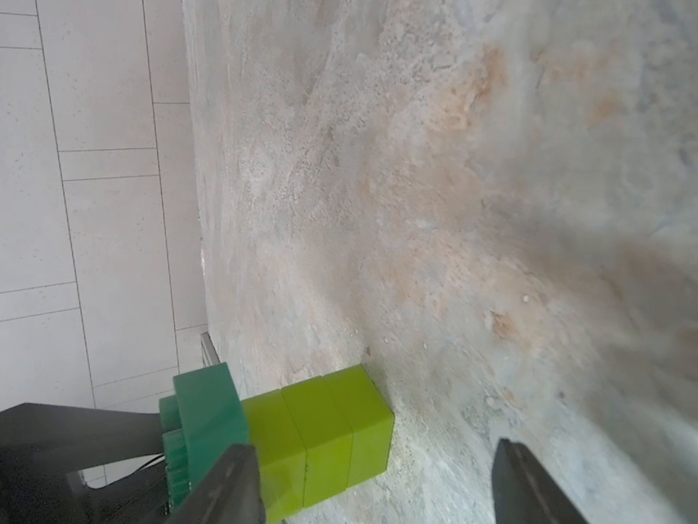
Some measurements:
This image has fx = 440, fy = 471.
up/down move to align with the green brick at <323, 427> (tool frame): down 0.064 metres
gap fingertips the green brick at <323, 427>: 0.089 metres
